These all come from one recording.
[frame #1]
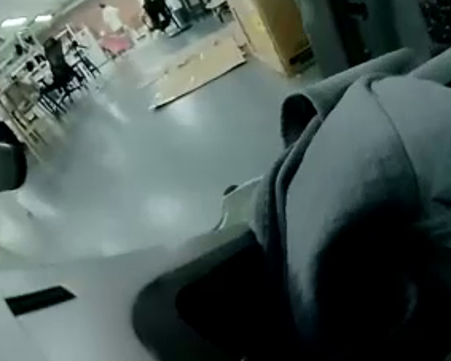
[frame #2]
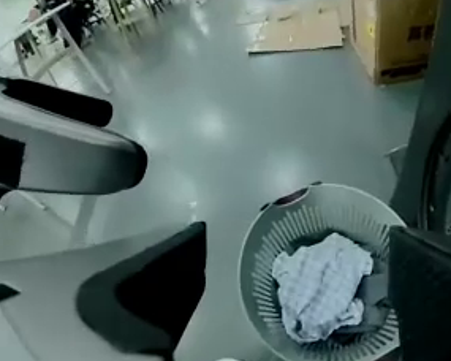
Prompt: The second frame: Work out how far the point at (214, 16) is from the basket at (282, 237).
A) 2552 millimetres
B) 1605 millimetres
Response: A

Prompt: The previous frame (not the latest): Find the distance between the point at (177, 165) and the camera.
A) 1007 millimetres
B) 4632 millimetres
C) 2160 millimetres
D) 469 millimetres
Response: A

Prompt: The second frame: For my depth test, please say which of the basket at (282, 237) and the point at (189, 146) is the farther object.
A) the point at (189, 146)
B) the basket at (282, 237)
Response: A

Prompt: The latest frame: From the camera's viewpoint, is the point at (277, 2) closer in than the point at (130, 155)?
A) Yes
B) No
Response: B

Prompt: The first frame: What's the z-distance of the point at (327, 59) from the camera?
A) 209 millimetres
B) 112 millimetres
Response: A

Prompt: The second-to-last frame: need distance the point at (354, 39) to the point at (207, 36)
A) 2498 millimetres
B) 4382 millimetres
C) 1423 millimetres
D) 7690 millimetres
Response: A

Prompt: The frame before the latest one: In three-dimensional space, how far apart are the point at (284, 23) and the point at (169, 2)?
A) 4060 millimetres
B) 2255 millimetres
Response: A

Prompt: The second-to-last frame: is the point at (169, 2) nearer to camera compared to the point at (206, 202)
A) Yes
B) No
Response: B

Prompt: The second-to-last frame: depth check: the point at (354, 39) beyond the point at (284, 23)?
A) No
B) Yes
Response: A

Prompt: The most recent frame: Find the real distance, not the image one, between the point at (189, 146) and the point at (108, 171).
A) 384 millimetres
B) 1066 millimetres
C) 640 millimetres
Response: B

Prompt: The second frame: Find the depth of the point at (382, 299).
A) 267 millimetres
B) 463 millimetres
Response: B

